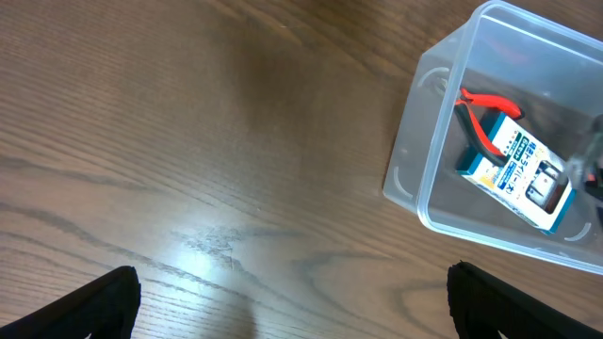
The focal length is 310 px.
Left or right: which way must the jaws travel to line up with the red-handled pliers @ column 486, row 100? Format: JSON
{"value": "right"}
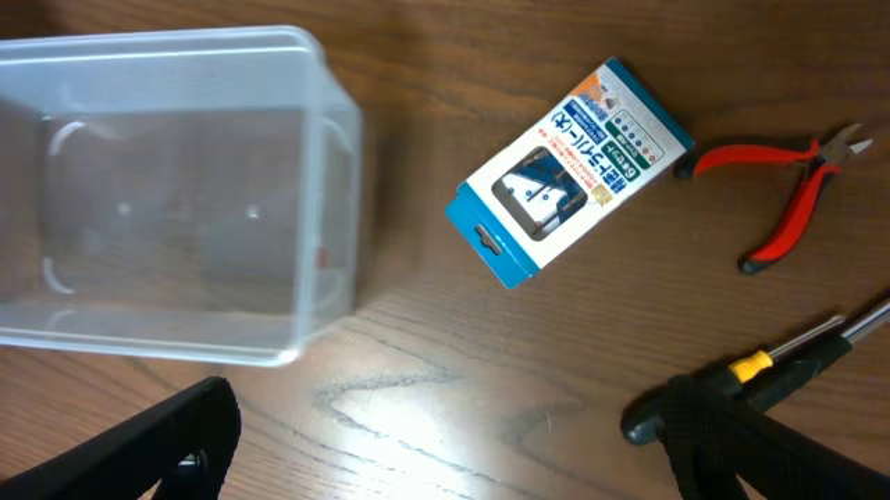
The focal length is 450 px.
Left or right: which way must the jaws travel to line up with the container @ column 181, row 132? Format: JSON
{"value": "left"}
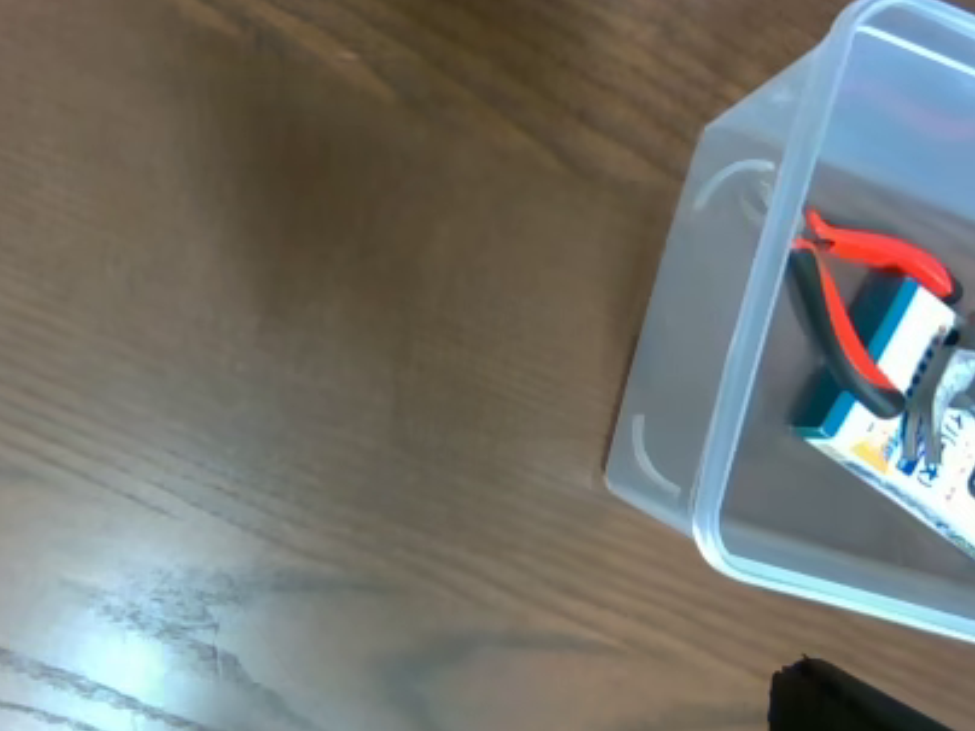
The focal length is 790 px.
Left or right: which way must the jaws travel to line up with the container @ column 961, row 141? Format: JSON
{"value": "right"}
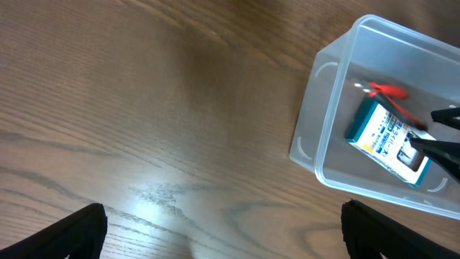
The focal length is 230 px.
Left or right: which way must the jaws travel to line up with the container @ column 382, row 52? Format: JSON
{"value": "right"}
